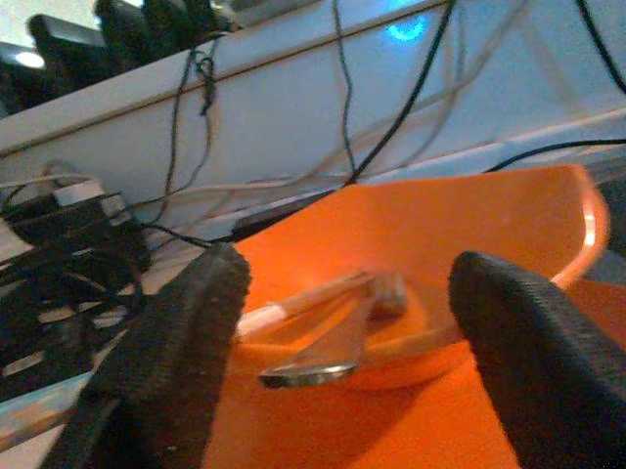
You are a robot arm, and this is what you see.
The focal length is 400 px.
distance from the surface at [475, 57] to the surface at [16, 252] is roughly 21.0 inches
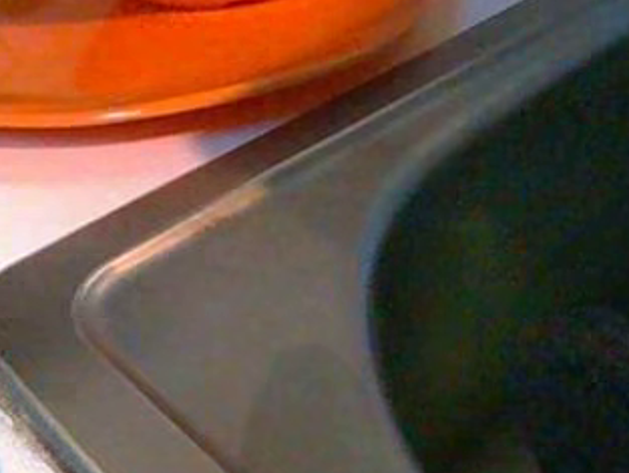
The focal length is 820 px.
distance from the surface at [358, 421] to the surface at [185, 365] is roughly 1.4 inches
